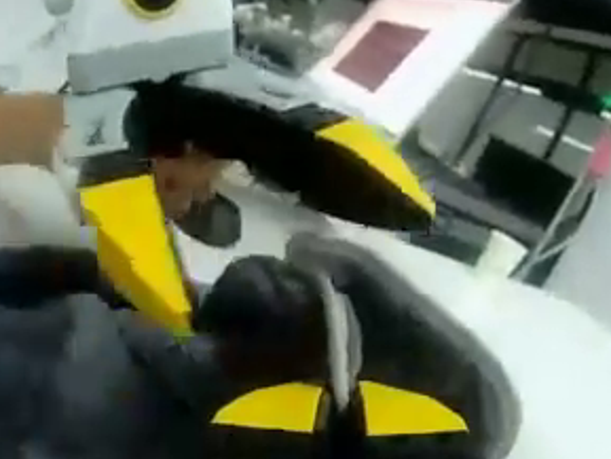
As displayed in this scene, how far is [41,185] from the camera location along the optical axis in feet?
1.08

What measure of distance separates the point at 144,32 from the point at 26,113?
0.13 meters

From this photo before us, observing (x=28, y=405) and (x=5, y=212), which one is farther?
(x=5, y=212)

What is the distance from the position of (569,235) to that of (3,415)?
108.01 inches

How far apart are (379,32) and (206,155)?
50.3 centimetres

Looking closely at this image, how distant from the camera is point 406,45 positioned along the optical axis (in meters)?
0.54

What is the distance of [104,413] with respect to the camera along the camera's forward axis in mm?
178

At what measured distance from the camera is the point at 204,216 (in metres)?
0.39

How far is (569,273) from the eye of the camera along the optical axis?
230.3cm

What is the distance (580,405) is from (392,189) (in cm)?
47.2

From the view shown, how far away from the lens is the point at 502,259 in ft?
2.26

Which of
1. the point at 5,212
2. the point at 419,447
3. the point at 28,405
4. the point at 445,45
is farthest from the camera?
the point at 445,45

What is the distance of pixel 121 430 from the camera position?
0.576 feet

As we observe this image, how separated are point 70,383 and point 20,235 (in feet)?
0.45

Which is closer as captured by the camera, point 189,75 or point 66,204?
point 189,75

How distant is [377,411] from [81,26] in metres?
0.17

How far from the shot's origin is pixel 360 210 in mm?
160

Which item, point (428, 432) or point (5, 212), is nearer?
point (428, 432)

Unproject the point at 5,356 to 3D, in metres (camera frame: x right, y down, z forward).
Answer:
(-0.136, 0.062, 0.166)

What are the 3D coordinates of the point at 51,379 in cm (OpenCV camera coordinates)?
(-11.5, 7.1, 17.4)

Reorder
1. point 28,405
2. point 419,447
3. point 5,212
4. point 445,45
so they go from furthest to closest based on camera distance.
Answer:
point 445,45, point 5,212, point 28,405, point 419,447

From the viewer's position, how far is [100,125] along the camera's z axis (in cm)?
15.1

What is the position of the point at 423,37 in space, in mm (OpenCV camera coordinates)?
(150, -242, 518)
